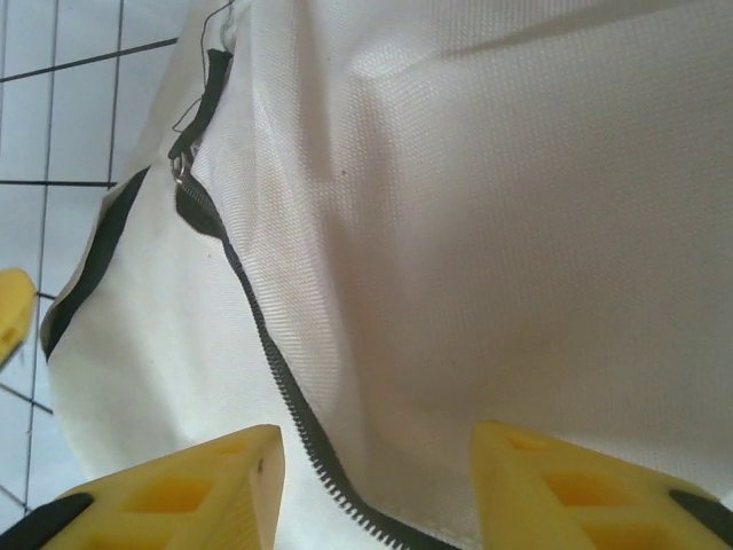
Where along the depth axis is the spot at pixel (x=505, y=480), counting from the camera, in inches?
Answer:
3 in
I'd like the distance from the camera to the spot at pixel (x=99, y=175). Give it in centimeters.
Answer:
36 cm
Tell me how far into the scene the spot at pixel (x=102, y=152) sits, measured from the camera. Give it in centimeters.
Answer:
36 cm
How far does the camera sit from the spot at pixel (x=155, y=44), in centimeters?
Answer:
32 cm
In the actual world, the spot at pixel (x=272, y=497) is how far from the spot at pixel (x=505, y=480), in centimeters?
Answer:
4 cm
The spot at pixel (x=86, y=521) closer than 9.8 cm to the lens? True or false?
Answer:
true
